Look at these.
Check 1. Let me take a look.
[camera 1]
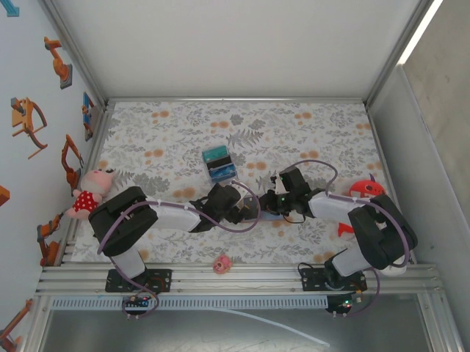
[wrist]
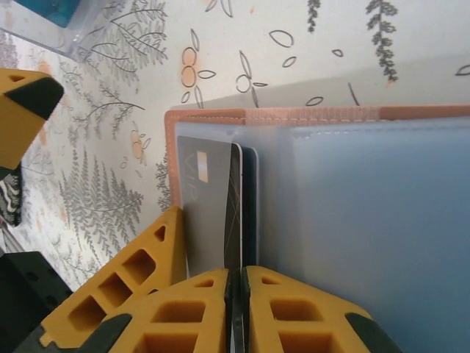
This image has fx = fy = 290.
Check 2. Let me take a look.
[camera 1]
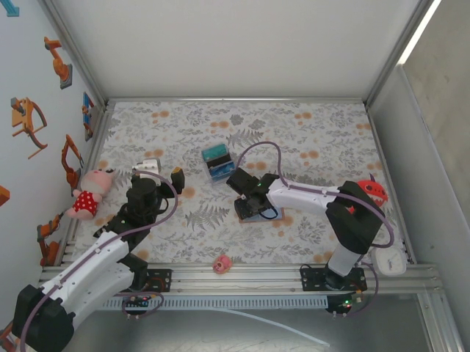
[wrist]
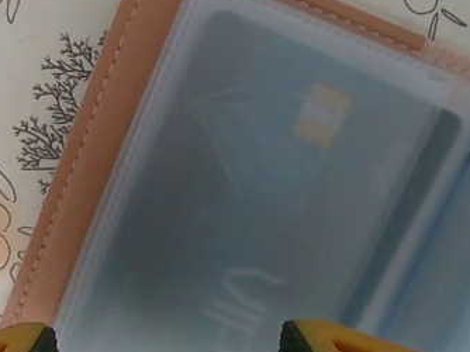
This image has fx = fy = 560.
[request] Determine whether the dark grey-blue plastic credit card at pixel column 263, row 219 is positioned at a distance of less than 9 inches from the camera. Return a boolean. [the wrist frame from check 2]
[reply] true
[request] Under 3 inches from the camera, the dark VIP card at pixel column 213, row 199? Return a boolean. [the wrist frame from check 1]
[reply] false
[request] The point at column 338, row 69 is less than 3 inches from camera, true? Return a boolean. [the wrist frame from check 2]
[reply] false
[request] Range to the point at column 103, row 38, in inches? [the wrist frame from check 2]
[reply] 4.3
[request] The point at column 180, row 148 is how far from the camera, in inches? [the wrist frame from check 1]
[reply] 5.1
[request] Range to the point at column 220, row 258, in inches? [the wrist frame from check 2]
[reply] 4.5
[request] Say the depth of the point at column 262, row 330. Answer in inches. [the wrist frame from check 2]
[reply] 4.7
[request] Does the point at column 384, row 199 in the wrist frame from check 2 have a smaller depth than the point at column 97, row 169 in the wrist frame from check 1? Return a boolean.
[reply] true
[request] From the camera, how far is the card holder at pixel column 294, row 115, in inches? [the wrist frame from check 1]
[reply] 3.6
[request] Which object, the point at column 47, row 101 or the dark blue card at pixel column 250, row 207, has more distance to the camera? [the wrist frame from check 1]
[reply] point at column 47, row 101
